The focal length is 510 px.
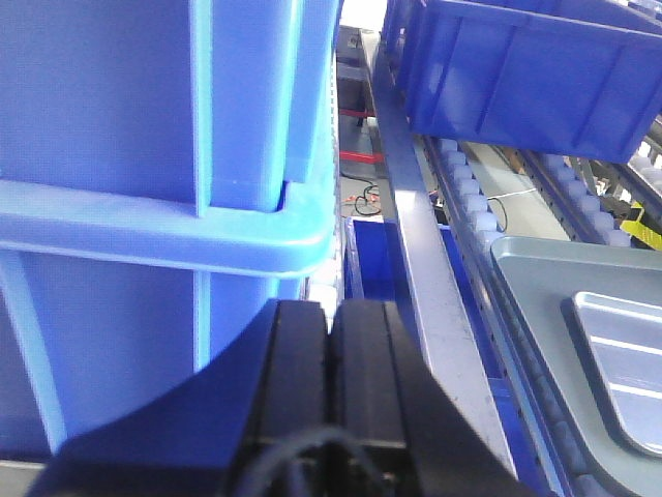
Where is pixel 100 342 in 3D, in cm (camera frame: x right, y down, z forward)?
(-9.6, 5.1, 22.7)

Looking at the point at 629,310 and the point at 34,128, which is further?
the point at 629,310

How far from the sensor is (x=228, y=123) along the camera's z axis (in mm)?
178

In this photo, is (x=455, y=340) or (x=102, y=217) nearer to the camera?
(x=102, y=217)

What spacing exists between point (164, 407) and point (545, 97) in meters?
0.68

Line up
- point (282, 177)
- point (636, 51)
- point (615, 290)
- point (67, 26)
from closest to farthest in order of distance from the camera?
1. point (67, 26)
2. point (282, 177)
3. point (615, 290)
4. point (636, 51)

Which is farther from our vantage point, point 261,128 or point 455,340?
point 455,340

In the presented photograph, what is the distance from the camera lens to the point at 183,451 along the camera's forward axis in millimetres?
61

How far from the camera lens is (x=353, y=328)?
100 mm

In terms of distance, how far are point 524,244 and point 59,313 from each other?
41.4 centimetres

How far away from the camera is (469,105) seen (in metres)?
0.66

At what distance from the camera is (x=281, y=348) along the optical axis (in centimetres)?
9.6

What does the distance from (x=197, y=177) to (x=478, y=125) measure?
579 millimetres

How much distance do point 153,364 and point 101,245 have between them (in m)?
0.09

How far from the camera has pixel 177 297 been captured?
0.677 ft

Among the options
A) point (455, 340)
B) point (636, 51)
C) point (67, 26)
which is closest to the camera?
point (67, 26)

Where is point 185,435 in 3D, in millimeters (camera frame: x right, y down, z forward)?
(-17, 27, 65)

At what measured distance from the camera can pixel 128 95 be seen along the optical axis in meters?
0.17

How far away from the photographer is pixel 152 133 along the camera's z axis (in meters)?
0.18

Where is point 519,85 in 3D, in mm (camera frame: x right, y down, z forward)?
(248, -174, 638)

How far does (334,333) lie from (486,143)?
656mm

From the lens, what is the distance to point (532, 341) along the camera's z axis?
1.258ft

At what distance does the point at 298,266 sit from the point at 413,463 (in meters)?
0.12
